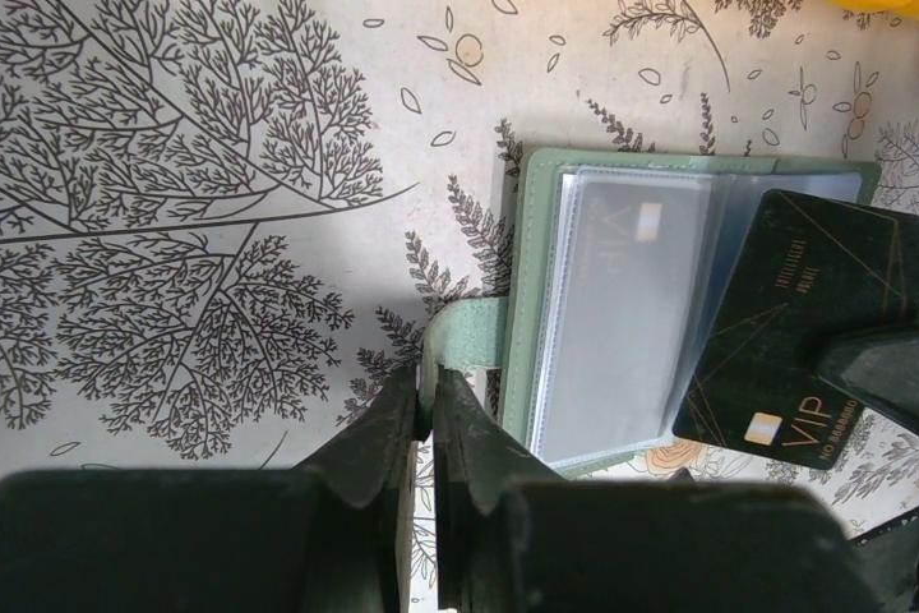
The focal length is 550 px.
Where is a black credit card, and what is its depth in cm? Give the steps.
Location: (841, 261)
Edge pixels: (765, 455), (864, 207)
Span in the image = sqrt((864 - 765)**2 + (455 - 207)**2) = 267 px
Physical span ~ 8.3 cm
Depth = focal length * physical span / span in the image = 550 * 8.3 / 267 = 17.1 cm
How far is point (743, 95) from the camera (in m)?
0.17
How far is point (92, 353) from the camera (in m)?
0.12
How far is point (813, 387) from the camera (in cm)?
17.2
